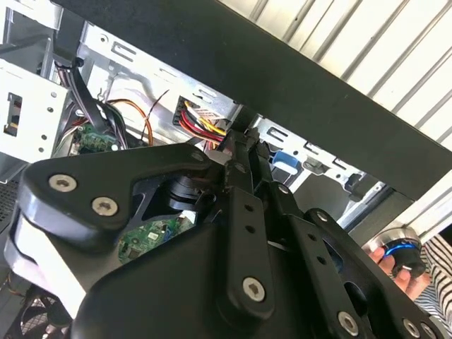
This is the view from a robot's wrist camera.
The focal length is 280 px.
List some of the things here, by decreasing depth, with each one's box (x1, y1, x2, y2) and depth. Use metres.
- green circuit board: [119, 218, 193, 264], 0.427 m
- black computer fan: [6, 286, 72, 339], 0.357 m
- green circuit board: [73, 124, 117, 154], 0.333 m
- black cable bundle: [55, 58, 129, 149], 0.178 m

